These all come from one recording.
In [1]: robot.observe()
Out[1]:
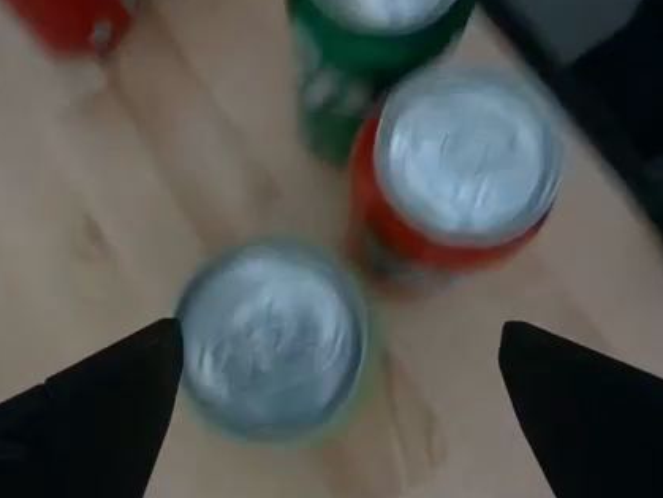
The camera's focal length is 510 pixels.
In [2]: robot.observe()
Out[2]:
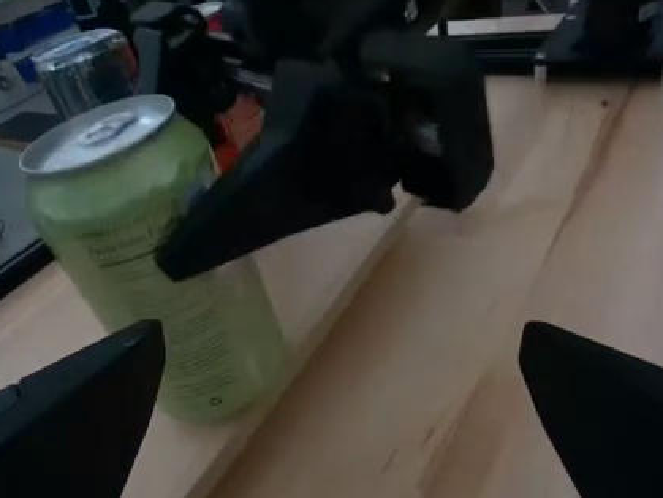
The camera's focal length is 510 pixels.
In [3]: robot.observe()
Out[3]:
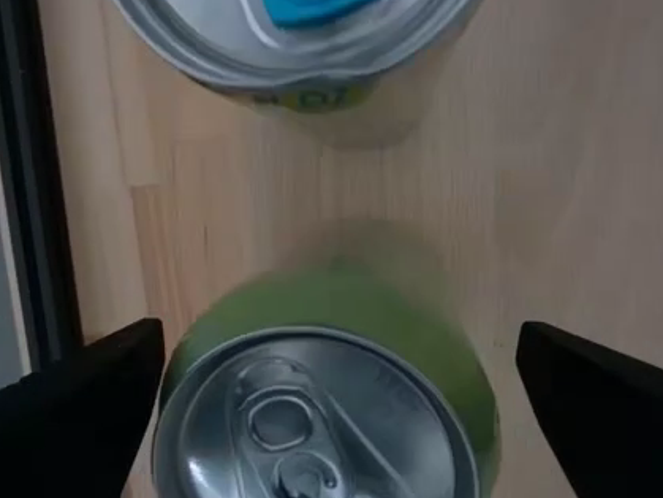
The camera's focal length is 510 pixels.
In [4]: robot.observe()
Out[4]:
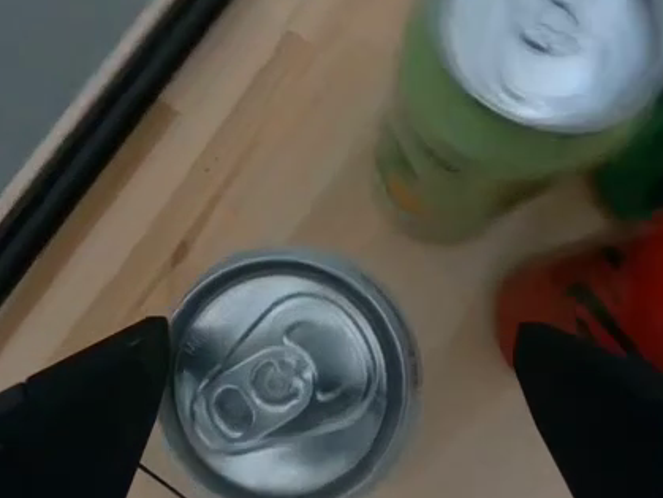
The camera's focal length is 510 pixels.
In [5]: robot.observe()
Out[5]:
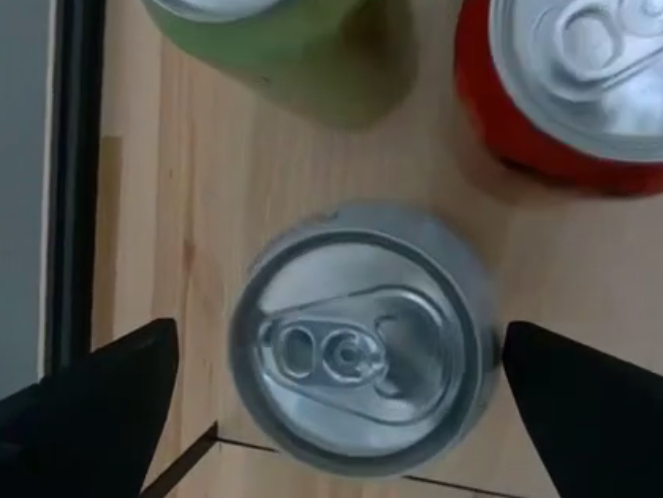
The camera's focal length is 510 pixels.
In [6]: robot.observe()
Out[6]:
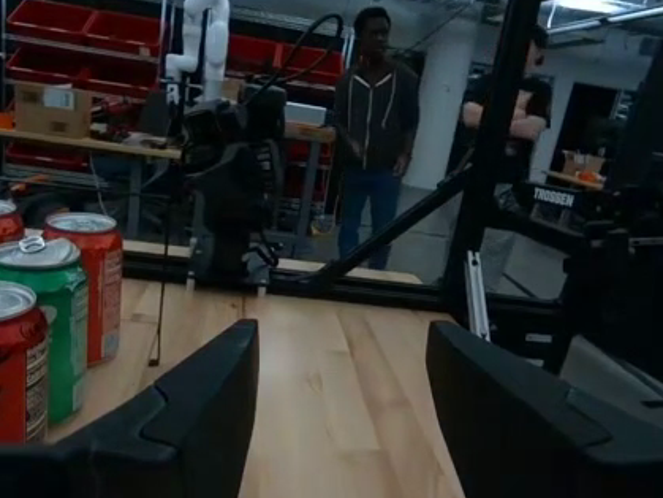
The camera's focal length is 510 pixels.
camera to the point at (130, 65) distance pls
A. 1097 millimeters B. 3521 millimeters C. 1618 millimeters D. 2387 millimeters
B
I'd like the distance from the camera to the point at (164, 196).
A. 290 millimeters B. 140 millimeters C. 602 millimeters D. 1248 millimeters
C
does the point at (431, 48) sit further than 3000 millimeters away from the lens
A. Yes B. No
A
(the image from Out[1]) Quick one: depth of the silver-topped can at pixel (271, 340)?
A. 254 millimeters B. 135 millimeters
B
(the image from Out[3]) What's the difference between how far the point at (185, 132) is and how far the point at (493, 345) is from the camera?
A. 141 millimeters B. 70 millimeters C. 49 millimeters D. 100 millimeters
C
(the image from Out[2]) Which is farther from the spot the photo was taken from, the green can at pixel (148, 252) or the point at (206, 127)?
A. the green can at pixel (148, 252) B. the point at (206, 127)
B
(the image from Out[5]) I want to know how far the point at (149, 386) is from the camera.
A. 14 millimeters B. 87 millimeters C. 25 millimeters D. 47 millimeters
B
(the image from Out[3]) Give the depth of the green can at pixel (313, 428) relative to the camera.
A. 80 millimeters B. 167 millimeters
A
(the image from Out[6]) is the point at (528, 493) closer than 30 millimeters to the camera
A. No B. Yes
A
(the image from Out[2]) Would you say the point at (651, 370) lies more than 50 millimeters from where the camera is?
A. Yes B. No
A
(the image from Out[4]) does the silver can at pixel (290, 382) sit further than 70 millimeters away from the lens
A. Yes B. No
A
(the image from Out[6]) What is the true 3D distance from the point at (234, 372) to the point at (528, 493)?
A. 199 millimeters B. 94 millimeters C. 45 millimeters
C
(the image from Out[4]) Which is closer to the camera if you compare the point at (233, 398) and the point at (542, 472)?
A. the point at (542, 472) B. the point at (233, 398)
B
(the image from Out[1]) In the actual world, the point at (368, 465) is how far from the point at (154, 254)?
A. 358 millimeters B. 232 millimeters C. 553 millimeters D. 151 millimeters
D
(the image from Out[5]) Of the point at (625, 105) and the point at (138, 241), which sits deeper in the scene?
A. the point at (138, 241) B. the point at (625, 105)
A
